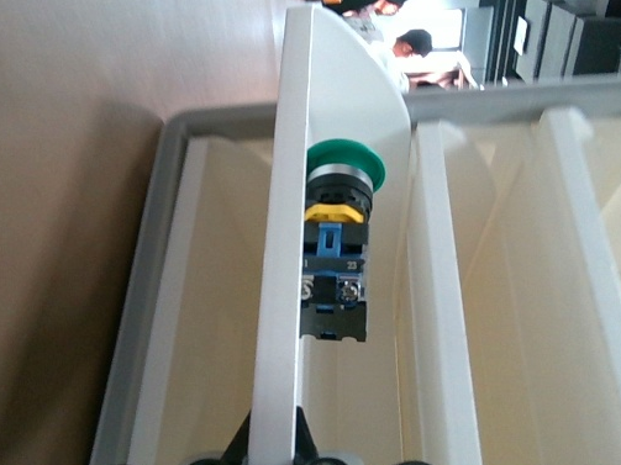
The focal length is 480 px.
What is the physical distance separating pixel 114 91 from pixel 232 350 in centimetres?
17.3

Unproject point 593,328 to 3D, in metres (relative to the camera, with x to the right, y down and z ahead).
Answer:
(0.121, 0.041, 0.203)

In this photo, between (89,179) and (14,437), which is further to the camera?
(89,179)

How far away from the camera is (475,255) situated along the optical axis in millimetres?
359

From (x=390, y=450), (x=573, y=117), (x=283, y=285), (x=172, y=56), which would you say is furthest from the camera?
(x=390, y=450)

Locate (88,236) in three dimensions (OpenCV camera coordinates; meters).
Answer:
(-0.094, 0.002, 0.202)

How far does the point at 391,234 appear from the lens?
12.45 inches

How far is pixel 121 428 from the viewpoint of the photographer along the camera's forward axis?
195 millimetres

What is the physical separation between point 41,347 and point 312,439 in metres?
0.107

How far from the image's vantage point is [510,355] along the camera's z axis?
297 millimetres

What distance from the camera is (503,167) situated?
0.981 feet

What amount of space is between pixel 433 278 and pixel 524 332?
3.81 inches

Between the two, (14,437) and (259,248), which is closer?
(14,437)

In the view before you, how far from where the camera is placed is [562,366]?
0.756ft

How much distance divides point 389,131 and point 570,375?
15.2 cm

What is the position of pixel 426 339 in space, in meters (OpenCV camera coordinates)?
(0.055, 0.051, 0.224)

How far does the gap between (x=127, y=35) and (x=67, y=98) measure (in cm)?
6.7

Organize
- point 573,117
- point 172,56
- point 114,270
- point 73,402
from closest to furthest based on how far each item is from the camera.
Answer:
1. point 73,402
2. point 114,270
3. point 573,117
4. point 172,56

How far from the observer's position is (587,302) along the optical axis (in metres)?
0.208

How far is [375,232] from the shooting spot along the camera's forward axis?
31.4 cm

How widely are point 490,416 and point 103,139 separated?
11.62 inches

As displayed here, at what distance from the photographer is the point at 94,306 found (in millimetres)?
205

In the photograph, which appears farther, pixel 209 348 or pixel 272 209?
pixel 209 348
